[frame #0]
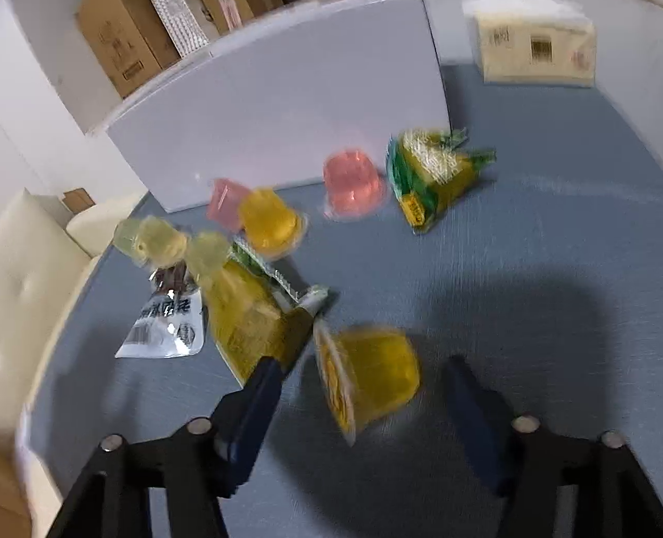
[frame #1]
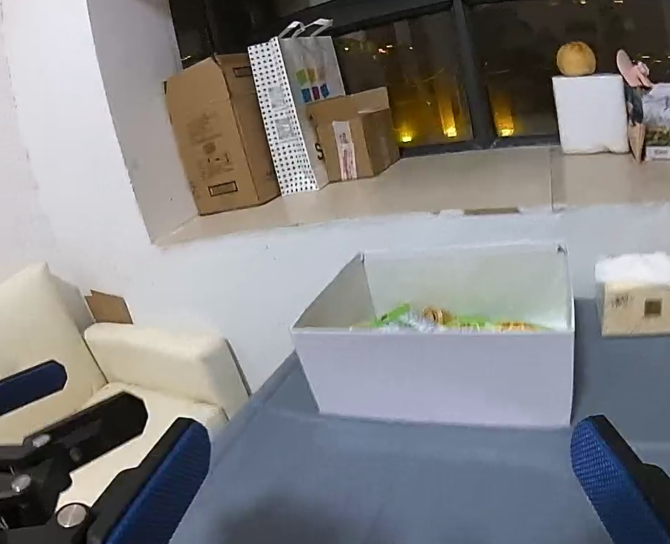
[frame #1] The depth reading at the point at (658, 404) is 34 cm.
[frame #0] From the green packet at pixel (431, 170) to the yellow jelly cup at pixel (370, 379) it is 11 cm.
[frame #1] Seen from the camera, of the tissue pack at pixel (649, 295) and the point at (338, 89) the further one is the point at (338, 89).
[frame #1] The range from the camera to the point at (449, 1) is 95 cm.
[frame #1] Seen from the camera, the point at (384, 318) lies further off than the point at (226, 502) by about 20 cm.
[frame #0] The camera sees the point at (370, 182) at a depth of 19 cm.
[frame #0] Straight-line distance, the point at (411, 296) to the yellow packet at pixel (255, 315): 8 cm.
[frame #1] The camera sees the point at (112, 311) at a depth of 129 cm.
